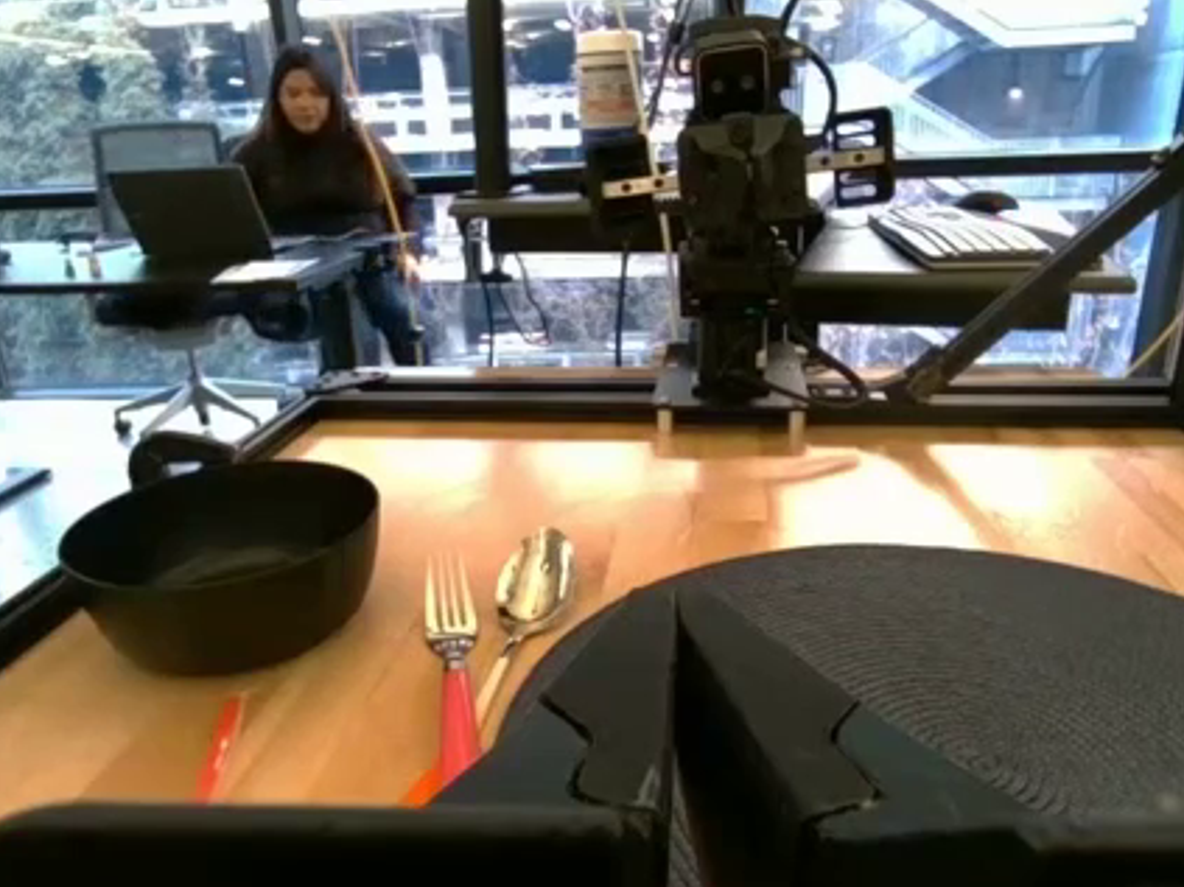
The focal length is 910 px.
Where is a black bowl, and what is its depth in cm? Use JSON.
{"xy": [258, 541], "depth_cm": 56.5}
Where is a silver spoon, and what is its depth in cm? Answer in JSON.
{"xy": [538, 577], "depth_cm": 49.8}
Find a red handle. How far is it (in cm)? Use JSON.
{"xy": [457, 681], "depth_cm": 42.5}
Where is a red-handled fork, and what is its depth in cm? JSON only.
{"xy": [449, 616], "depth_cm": 48.4}
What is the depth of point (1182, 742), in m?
0.367
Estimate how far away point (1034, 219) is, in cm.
117.9
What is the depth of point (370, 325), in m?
2.581
